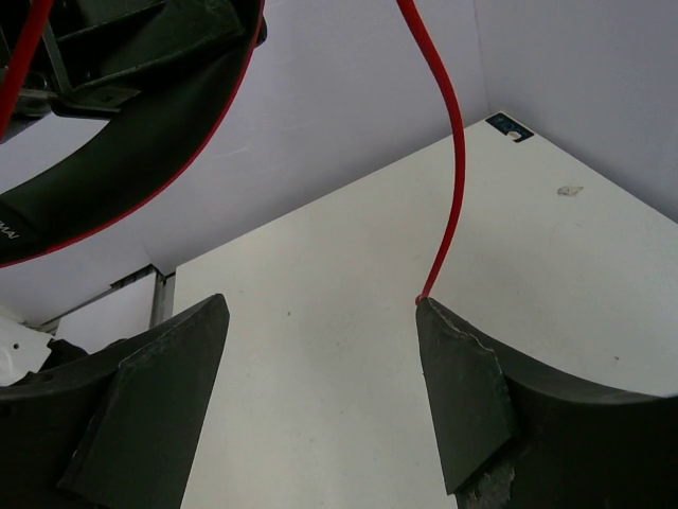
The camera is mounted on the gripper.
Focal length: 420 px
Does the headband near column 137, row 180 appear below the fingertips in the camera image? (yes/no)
No.
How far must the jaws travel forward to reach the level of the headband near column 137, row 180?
46 mm.
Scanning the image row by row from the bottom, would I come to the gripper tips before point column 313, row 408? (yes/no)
No.
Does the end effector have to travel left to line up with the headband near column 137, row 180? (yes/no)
Yes.
